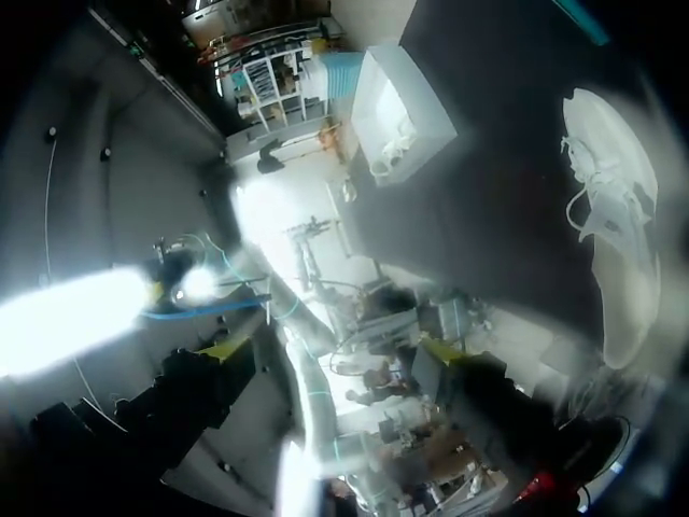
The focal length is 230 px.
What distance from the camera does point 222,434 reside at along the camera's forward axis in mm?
2305

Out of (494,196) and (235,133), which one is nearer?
(494,196)

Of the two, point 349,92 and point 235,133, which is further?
point 235,133

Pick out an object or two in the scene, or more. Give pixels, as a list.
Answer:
- shoe [614,248]

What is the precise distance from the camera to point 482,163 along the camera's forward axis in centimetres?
34.0

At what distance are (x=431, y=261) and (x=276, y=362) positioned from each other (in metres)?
4.70

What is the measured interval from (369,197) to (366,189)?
0.176 feet

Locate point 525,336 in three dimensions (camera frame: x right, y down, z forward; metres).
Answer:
(1.286, 0.513, 1.087)

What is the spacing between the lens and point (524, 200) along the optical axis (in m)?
0.27

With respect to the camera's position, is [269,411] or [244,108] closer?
[244,108]

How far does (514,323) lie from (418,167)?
4.615 ft

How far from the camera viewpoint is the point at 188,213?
11.416 ft

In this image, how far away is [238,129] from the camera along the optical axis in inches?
180.19

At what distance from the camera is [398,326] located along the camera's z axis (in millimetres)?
2171

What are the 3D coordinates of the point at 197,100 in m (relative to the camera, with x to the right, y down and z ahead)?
(-2.696, -3.099, 2.938)

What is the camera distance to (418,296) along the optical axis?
2320 millimetres

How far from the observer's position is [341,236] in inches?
186.15

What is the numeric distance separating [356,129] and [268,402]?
496.2 centimetres
